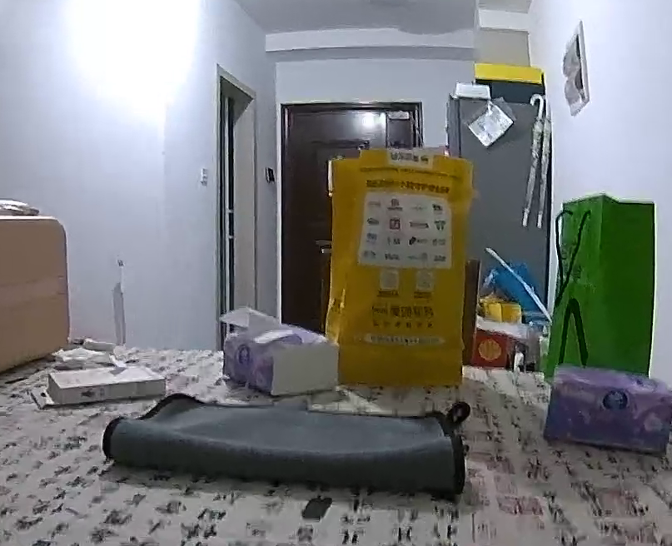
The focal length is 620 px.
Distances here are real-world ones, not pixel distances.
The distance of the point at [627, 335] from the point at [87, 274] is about 3.04 m.
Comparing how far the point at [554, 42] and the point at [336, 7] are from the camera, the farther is the point at [336, 7].
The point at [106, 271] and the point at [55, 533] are 3.07 m apart.
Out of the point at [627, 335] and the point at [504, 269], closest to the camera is the point at [627, 335].
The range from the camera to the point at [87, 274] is 3.23 m.
